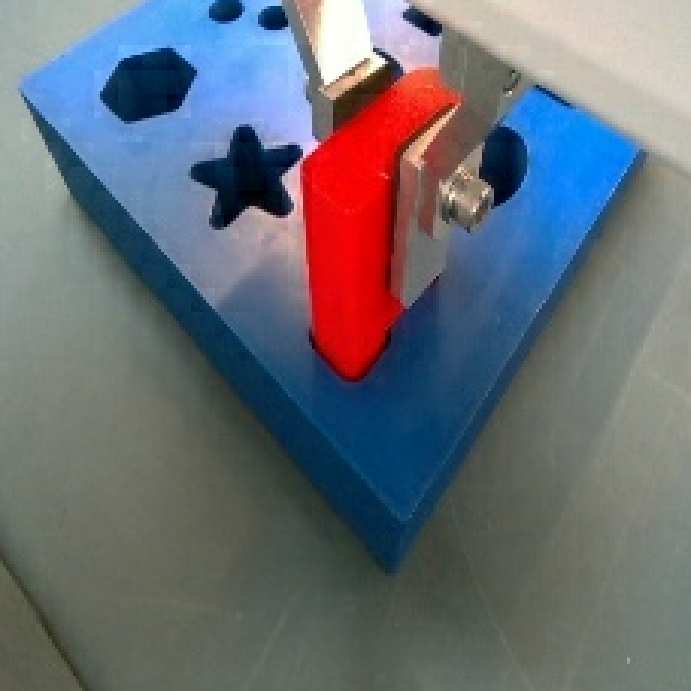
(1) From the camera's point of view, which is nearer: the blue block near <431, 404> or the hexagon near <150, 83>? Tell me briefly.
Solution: the blue block
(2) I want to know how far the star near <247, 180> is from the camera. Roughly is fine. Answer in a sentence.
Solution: That's 0.23 m.
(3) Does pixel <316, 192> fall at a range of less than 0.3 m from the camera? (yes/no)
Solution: Yes.
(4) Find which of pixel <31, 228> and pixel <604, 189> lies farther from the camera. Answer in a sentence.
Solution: Pixel <31, 228> lies farther out.
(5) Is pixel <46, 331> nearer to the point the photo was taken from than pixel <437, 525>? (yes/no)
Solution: No.
